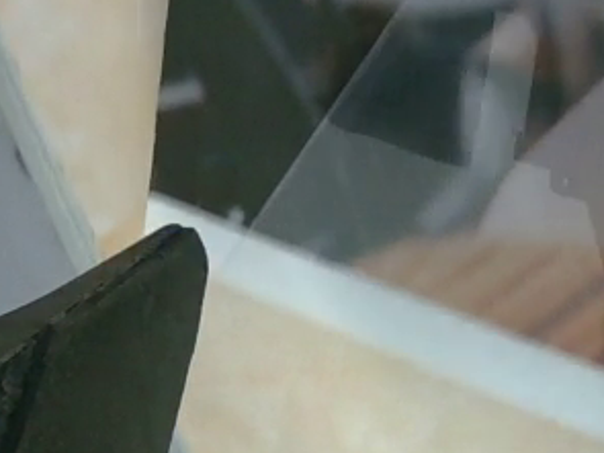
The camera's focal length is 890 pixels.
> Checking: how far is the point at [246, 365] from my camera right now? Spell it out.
Twenty-two centimetres.
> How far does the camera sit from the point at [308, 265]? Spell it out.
Twenty centimetres.
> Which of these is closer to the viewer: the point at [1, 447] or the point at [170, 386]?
The point at [1, 447].
